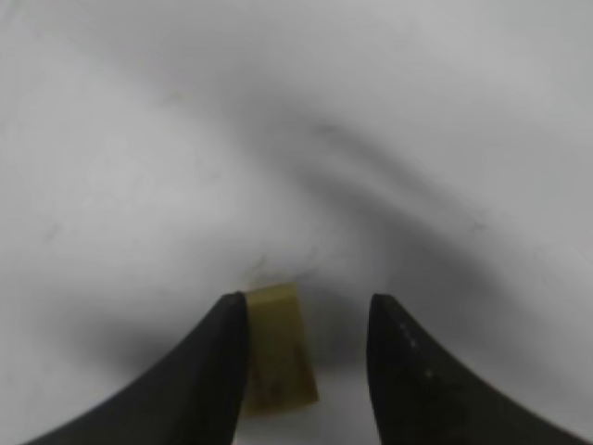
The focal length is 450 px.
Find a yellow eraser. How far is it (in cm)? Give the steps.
Location: (277, 347)
Opposite edges: (256, 289), (281, 412)
Size in pixels = √((281 − 256)² + (412 − 289)²) = 126 px
True size ≈ 3.4 cm
Depth = focal length × true size / size in pixels = 450 × 3.4 / 126 = 12.1 cm
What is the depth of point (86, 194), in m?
0.13
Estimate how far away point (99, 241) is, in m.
0.13
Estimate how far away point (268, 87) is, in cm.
13.0
